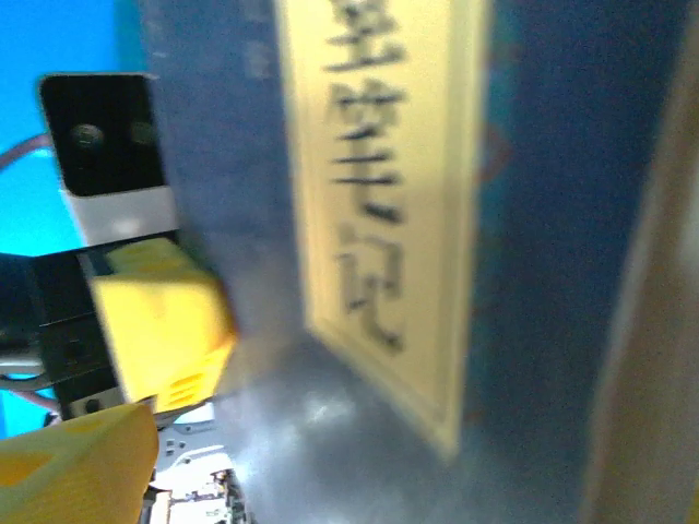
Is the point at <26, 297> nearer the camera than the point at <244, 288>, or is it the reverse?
The point at <244, 288>, I think.

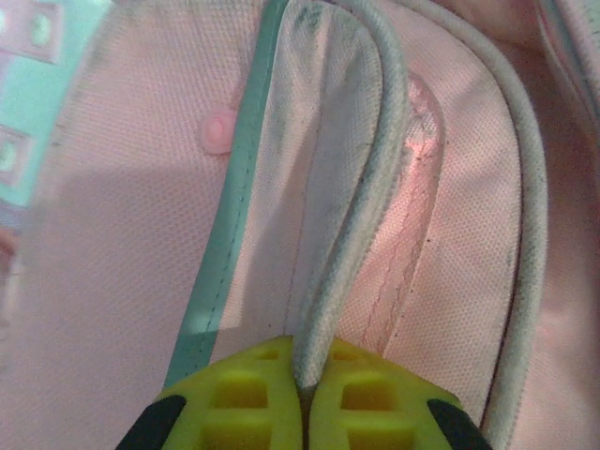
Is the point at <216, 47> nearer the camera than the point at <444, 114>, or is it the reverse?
The point at <444, 114>, I think.

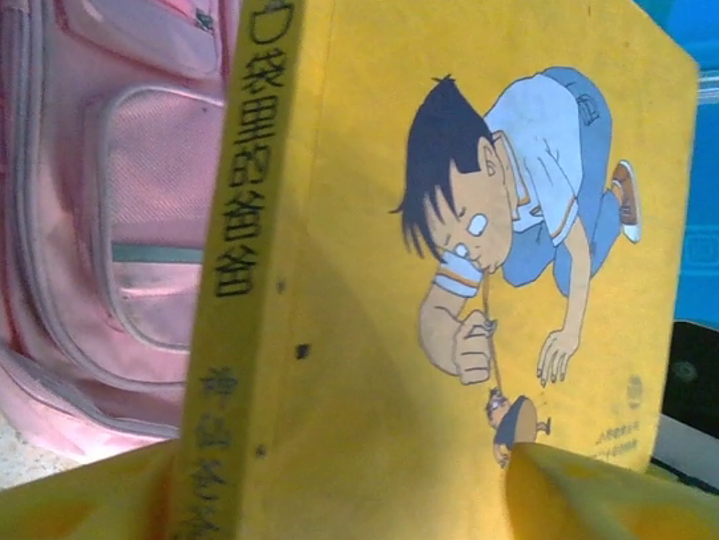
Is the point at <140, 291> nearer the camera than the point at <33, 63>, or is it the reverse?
The point at <33, 63>, I think.

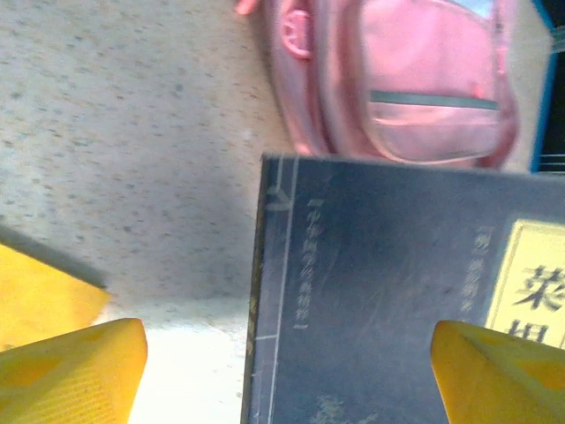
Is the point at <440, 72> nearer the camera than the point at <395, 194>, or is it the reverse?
The point at <395, 194>, I think.

